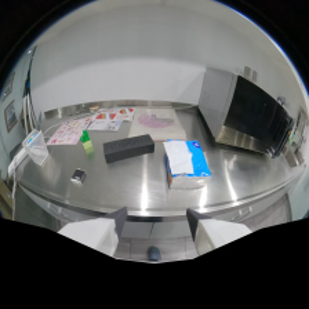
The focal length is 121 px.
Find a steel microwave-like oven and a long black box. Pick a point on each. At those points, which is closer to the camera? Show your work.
Steel microwave-like oven: at (244, 113), depth ≈ 41.5 cm
Long black box: at (128, 148), depth ≈ 34.8 cm
Depths: 34.8 < 41.5
Answer: long black box
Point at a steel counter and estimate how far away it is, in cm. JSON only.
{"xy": [138, 187], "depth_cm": 29.9}
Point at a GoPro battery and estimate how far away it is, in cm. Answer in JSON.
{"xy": [77, 175], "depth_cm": 28.7}
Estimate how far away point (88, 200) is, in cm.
25.3
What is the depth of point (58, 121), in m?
0.540
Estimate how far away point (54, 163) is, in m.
0.320
